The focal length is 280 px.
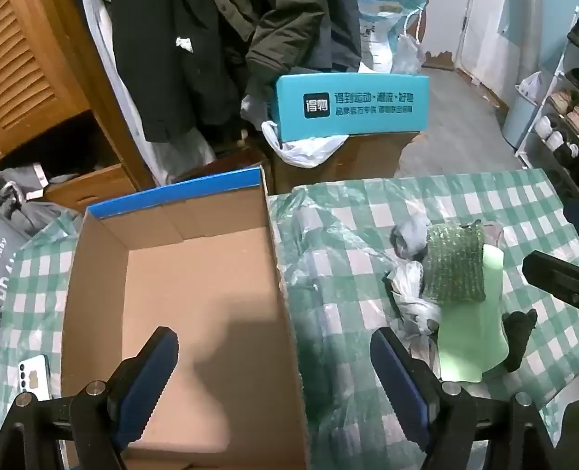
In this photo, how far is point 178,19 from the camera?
1.307 feet

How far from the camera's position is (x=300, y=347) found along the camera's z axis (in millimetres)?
295

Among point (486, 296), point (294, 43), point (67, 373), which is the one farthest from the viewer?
point (294, 43)

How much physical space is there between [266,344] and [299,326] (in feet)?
0.140

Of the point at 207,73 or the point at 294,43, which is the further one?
the point at 207,73

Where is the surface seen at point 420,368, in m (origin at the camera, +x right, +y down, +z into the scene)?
(0.043, 0.042, 0.076)

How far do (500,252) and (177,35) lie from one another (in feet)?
2.120

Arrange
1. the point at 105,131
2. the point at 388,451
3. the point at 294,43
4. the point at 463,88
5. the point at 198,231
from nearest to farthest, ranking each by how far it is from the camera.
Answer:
the point at 388,451 → the point at 198,231 → the point at 294,43 → the point at 105,131 → the point at 463,88

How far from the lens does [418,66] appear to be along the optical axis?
1.749 feet

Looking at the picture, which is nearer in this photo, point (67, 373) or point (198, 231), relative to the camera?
point (67, 373)

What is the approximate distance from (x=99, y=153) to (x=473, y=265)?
3.739ft

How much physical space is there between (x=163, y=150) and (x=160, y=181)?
9.2cm

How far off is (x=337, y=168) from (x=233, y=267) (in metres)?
0.416

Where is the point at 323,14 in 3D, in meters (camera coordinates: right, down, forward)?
(0.065, -0.387, 0.381)

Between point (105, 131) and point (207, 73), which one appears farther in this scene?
point (105, 131)

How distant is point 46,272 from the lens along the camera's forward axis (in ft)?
1.168

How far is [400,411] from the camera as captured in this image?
7.3 cm

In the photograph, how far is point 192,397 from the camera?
0.880ft

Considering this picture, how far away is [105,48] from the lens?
1.334 ft

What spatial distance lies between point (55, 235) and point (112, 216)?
297mm

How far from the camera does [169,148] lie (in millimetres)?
693

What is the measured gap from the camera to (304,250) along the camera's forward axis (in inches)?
13.73

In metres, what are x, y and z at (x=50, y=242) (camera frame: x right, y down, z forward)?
(-0.443, 0.006, 0.386)
